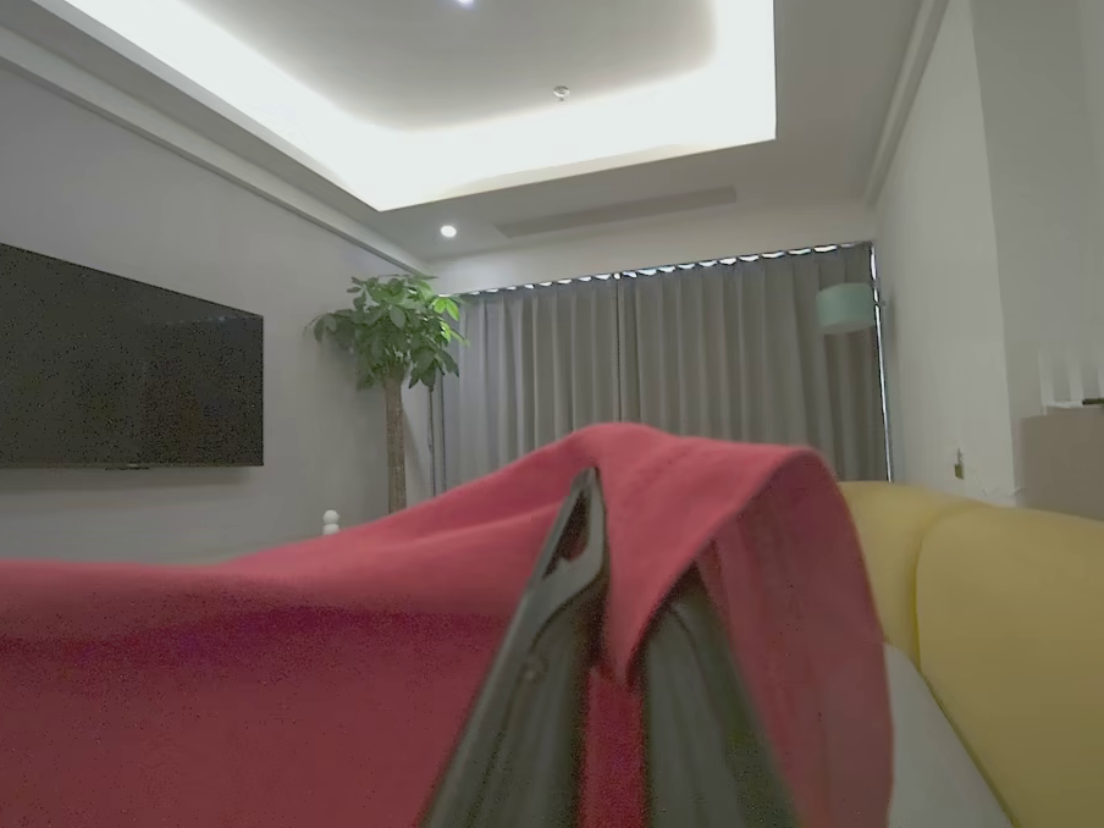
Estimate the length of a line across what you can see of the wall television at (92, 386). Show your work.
True size ≈ 70.9 cm
Edges: (92, 269), (92, 468)
Size in pixels = 468 − 269 = 199 px
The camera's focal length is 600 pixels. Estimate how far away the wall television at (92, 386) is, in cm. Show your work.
Distance = focal length × true size ÷ size in pixels = 600 × 70.9 ÷ 199 = 213.8 cm
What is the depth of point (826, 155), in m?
3.106
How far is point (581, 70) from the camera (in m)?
2.636
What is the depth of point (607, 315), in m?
3.906
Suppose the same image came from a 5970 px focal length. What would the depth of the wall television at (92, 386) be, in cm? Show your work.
Distance = focal length × true size ÷ size in pixels = 5970 × 70.9 ÷ 199 = 2127.0 cm
